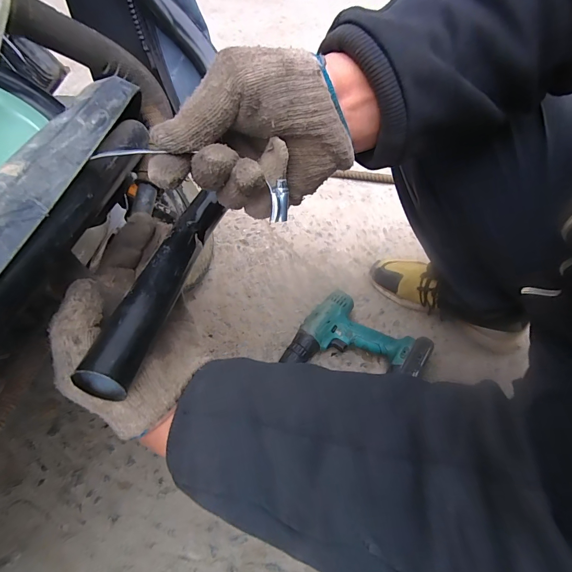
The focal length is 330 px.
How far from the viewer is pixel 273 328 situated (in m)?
0.61

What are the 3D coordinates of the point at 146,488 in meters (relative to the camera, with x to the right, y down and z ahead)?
(-0.196, 0.283, 0.458)

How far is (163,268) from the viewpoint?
0.765 feet

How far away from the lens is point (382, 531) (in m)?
0.18

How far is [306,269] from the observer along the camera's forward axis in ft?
2.26

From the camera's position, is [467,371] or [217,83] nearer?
[217,83]

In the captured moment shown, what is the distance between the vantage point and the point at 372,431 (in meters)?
0.20

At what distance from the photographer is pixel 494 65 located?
0.24 metres

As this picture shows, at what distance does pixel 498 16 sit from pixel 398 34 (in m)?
0.08

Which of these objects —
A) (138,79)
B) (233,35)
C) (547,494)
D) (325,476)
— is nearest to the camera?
(547,494)

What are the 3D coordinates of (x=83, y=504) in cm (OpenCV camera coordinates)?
(-28.0, 30.1, 45.1)

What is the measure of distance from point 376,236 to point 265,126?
609 millimetres

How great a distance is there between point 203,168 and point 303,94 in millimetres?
73

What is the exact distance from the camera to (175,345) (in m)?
0.25

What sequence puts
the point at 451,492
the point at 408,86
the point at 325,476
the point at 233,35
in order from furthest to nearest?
the point at 233,35 > the point at 408,86 > the point at 325,476 > the point at 451,492

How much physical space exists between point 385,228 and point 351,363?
0.36 meters

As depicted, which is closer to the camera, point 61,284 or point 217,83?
point 217,83

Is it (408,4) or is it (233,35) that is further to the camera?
(233,35)

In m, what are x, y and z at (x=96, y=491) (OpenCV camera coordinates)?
(-0.267, 0.289, 0.460)

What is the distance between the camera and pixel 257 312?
627mm

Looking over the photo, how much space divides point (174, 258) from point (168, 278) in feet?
0.06

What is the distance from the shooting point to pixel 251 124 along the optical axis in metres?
0.20

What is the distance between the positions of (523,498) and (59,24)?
432mm
